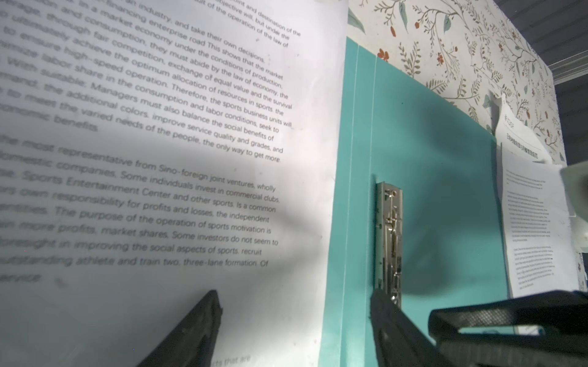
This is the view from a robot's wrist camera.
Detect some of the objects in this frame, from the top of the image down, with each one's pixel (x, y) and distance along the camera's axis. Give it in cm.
- teal folder: [395, 130]; 17.9 cm
- white printed paper: [513, 135]; 31.9 cm
- white printed paper: [156, 157]; 9.5 cm

